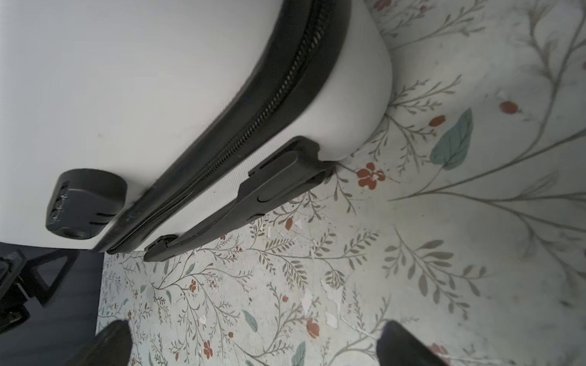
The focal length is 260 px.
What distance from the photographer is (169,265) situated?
1.204 ft

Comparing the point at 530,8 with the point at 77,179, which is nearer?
the point at 77,179

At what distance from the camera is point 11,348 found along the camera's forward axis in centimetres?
47.9

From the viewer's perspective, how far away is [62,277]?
0.963 ft

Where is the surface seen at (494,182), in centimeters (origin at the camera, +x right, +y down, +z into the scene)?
(10.2, 0.0, 14.9)

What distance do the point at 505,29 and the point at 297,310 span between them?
0.699 ft

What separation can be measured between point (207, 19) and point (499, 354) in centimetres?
18.5

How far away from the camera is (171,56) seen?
81mm

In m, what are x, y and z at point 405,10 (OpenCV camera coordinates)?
(0.077, -0.113, 0.197)

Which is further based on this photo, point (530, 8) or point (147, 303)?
point (147, 303)

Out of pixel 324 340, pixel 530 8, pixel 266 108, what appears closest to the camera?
pixel 266 108

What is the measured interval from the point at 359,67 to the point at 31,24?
12.5 centimetres

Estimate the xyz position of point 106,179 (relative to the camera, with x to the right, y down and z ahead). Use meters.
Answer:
(-0.095, -0.002, 0.117)

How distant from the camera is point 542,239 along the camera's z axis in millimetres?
135

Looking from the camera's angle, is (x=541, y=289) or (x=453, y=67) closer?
(x=541, y=289)

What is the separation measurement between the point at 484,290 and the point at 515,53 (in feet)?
0.38

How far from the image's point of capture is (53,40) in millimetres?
66

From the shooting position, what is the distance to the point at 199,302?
0.983ft

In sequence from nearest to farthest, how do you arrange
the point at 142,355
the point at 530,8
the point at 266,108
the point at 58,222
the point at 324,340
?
the point at 266,108, the point at 58,222, the point at 530,8, the point at 324,340, the point at 142,355

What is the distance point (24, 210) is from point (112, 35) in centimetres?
13.4

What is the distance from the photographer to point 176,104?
0.314 feet

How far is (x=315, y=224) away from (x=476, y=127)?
0.382 feet

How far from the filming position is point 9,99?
0.247 ft
